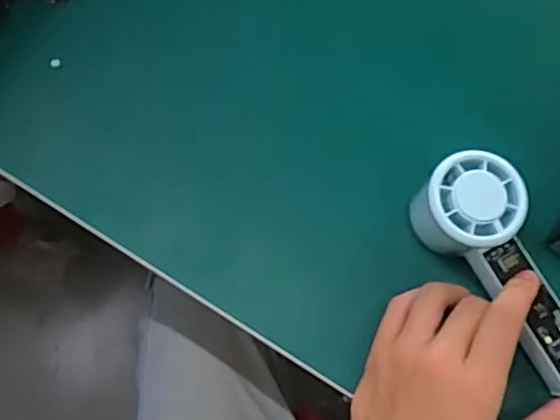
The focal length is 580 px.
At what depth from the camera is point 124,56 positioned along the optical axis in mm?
459

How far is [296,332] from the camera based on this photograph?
393mm

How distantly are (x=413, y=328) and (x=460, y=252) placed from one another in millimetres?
62

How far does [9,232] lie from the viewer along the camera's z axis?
1.080 m

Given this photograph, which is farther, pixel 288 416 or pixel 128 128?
pixel 288 416

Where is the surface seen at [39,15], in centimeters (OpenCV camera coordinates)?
(-19.0, -15.3, 44.9)

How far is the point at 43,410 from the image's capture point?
1.076m

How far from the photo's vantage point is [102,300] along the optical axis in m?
1.114

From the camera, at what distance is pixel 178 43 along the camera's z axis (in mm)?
475

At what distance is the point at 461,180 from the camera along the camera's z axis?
0.350 meters

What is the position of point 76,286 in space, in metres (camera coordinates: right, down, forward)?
(-0.384, 0.143, 1.107)

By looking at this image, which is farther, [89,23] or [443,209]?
[89,23]

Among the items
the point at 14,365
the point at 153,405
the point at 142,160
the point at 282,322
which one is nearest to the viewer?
the point at 282,322

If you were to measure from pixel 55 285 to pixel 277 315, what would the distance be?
82.0cm

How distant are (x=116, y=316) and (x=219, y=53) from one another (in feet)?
2.506

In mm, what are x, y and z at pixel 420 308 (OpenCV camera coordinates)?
(84, 58, 355)

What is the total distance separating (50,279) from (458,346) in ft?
3.066

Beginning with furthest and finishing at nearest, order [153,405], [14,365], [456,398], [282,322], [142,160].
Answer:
[14,365] > [153,405] > [142,160] > [282,322] > [456,398]

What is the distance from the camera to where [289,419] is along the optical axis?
0.600 metres

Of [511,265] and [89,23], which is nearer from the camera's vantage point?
[511,265]

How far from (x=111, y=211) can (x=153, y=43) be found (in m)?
0.149

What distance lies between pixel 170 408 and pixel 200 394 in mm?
35

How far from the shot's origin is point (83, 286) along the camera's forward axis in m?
1.109
